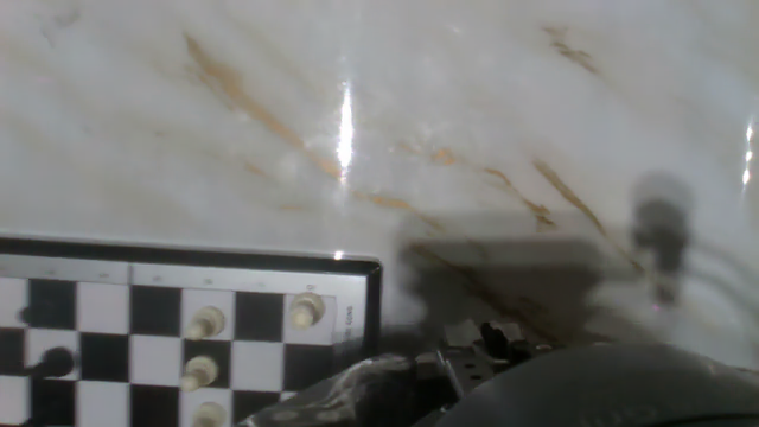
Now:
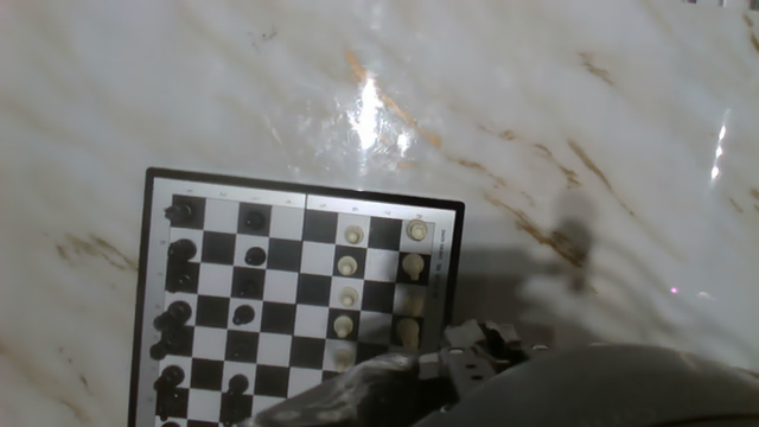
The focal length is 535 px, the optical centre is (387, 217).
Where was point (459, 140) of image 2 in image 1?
[370, 166]
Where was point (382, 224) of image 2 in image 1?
[253, 303]
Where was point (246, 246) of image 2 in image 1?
[42, 346]
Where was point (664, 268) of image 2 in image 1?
[685, 343]
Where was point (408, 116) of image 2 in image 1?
[290, 134]
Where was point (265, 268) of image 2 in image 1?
[75, 379]
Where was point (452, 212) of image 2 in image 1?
[361, 279]
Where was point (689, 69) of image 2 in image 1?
[710, 46]
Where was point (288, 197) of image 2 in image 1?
[102, 268]
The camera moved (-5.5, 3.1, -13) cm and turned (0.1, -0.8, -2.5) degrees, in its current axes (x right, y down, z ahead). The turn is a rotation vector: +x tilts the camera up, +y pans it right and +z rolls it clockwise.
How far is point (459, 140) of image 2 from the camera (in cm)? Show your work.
Same point in image 1: (370, 166)
Lens distortion: small
Without the rotation = (370, 166) rotated by (-0.1, 0.8, 2.5) degrees = (380, 166)
Parallax in x = 380 - 459 = -79 px
Pixels from centre = 380 - 387 = -7 px
Depth = (focal length × move right - pixels from centre × move ahead) / parallax = (535 × (-5.5) - (-7) × (-13)) / (-79) = (-2942.5 - 91) / (-79) = -3033.5 / (-79) = 38.4 cm
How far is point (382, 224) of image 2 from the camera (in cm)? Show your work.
Same point in image 1: (253, 303)
Lens distortion: small
Without the rotation = (253, 303) rotated by (-0.1, 0.8, 2.5) degrees = (257, 298)
Parallax in x = 257 - 382 = -125 px
Pixels from centre = 257 - 387 = -130 px
Depth = (focal length × move right - pixels from centre × move ahead) / parallax = (535 × (-5.5) - (-130) × (-13)) / (-125) = (-2942.5 - 1690) / (-125) = -4632.5 / (-125) = 37.1 cm
